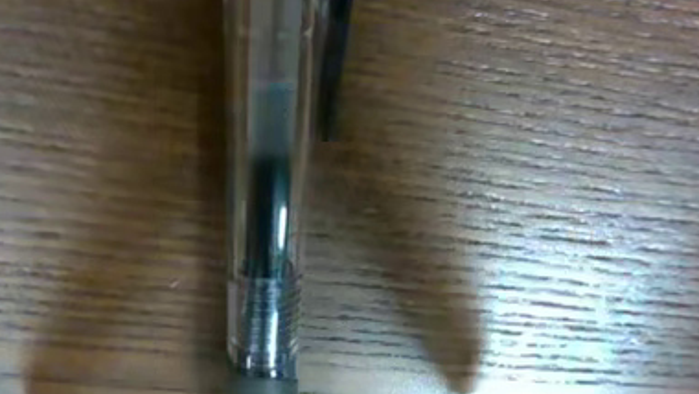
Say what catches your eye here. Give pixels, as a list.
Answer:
- clear pen [271,216]

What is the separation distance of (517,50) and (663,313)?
0.182 feet

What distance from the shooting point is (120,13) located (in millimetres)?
70

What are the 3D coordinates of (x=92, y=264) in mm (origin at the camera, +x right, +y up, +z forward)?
(-38, -10, 85)

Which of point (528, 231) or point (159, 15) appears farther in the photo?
point (528, 231)

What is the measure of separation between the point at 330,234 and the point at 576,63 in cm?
4.0

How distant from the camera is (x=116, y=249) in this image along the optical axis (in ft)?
0.276

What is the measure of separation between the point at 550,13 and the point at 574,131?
0.056 feet

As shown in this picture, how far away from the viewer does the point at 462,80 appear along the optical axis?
8.2 centimetres

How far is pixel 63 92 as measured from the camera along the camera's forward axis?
0.073m

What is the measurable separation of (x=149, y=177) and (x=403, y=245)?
39 mm

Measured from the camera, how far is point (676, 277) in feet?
0.339

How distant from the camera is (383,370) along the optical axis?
10.3cm

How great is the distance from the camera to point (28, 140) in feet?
0.247

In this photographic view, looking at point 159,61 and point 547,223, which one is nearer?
point 159,61

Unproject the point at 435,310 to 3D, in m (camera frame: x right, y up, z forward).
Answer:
(0.014, -0.018, 0.099)

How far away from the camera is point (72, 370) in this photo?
0.303 ft
